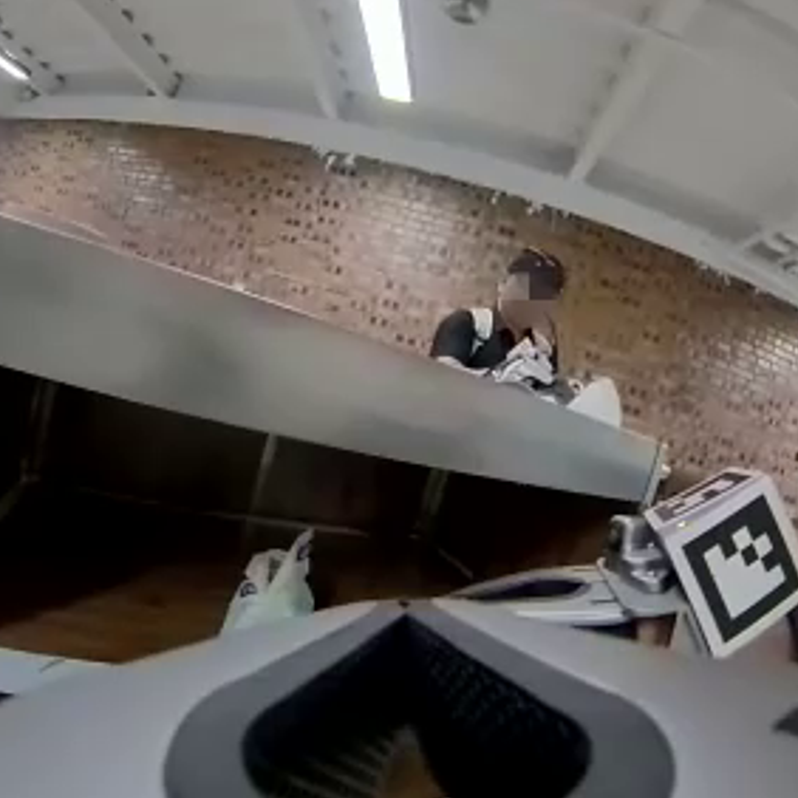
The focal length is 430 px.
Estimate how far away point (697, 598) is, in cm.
16.3
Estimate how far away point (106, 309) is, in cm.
20.9
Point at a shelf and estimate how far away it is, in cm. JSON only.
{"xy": [216, 369], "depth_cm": 24.2}
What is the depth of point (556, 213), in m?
2.474
